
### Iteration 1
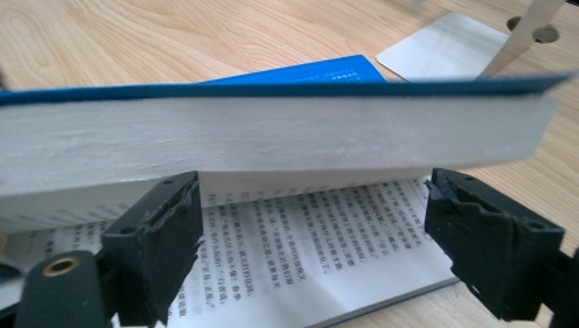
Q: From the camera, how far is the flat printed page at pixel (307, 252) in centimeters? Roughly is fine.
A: 17
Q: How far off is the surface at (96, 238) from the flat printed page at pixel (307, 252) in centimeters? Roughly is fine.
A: 12
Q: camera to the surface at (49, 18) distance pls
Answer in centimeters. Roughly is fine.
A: 31
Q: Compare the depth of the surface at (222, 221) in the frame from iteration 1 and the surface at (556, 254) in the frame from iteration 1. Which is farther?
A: surface at (222, 221) in the frame from iteration 1

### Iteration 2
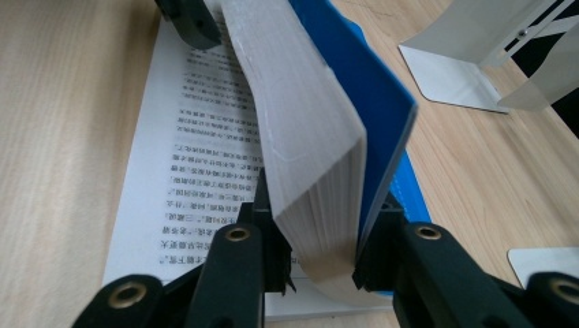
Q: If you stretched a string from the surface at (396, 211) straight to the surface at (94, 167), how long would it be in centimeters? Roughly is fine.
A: 15
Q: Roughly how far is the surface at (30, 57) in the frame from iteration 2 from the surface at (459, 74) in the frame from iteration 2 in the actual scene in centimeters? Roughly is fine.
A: 41

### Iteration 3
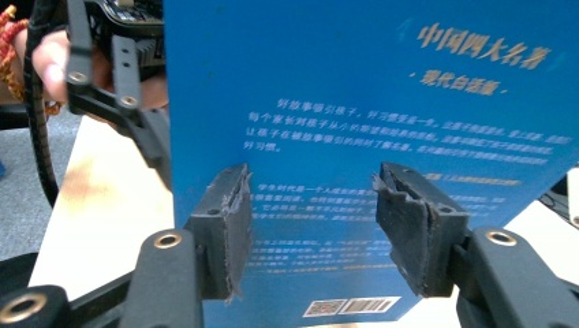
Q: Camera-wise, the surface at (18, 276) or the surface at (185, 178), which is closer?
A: surface at (185, 178)
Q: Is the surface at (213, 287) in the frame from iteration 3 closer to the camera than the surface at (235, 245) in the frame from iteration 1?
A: yep

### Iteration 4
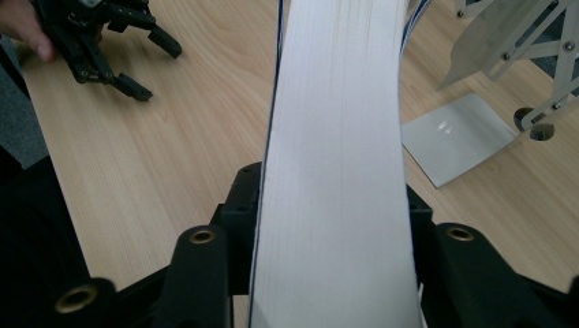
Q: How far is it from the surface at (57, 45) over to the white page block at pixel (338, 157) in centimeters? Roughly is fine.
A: 36
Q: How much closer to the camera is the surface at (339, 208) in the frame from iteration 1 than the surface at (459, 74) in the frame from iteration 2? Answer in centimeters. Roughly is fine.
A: 17

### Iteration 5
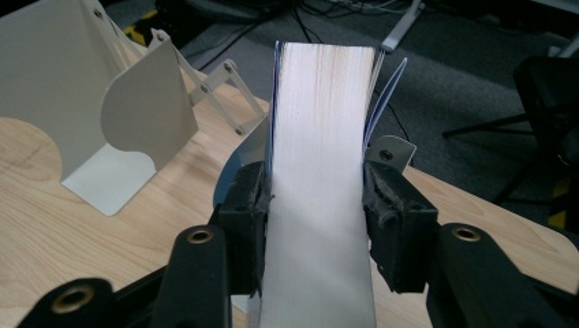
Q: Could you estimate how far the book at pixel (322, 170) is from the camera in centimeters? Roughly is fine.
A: 9
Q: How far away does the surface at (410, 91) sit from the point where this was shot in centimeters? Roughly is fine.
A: 139
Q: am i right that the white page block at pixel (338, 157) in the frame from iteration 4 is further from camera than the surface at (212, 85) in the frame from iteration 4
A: nope
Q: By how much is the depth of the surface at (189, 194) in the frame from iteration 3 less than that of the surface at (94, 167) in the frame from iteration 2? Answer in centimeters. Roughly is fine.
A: 6
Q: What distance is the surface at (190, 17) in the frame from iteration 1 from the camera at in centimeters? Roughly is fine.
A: 31
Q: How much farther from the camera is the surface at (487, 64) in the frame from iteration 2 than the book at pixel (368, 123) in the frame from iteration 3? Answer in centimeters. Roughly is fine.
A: 28
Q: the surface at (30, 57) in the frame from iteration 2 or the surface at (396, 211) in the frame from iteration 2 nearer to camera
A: surface at (396, 211) in the frame from iteration 2
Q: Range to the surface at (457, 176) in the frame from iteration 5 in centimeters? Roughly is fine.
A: 115
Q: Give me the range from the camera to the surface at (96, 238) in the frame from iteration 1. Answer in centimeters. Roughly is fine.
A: 17
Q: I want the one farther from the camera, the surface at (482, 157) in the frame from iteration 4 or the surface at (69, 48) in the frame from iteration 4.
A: surface at (482, 157) in the frame from iteration 4
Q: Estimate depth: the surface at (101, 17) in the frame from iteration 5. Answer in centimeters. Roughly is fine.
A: 28
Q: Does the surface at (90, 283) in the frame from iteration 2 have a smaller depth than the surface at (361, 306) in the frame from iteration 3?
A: yep
